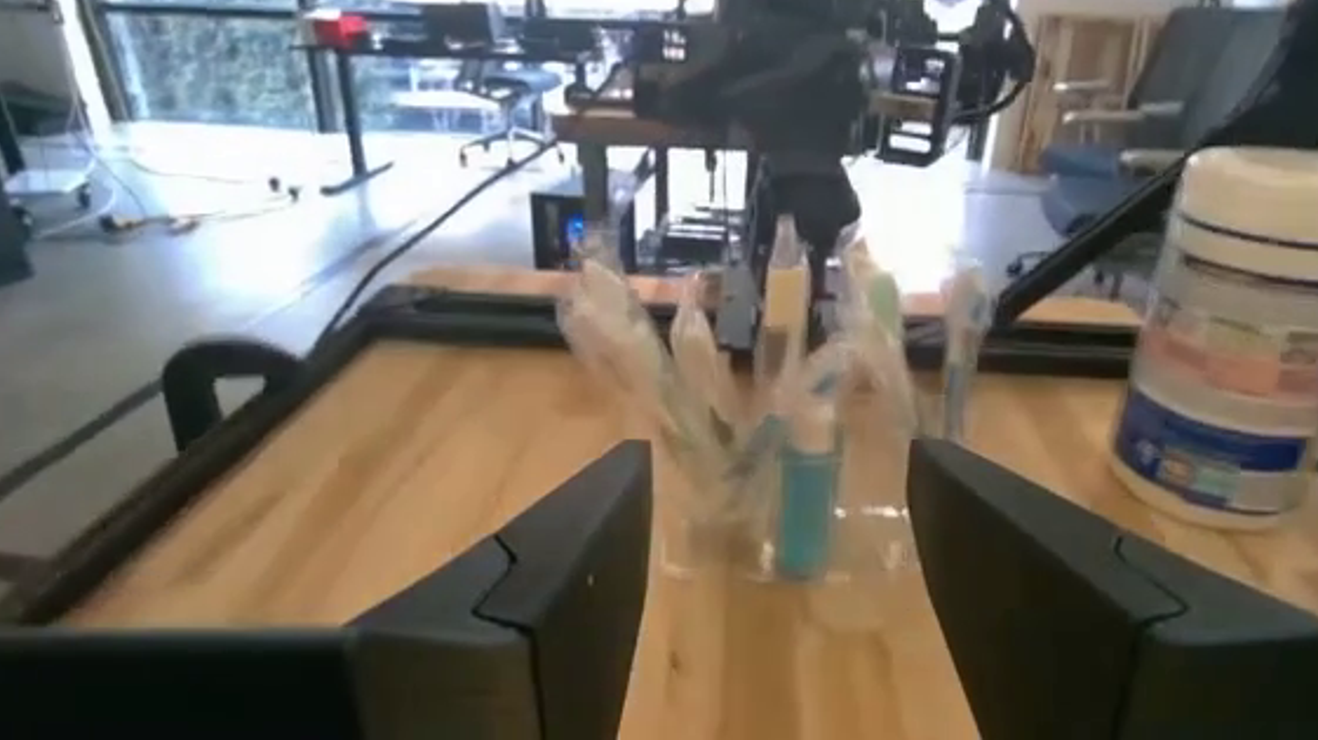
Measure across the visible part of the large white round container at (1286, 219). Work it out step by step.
Real size ~ 21.7 cm
Opposite edges: (1192, 519), (1308, 154)
Apparent size = sqrt((1308 - 1192)**2 + (519 - 154)**2) = 383 px
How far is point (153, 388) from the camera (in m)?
2.20
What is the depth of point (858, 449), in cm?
52.7
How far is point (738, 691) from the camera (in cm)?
34.2
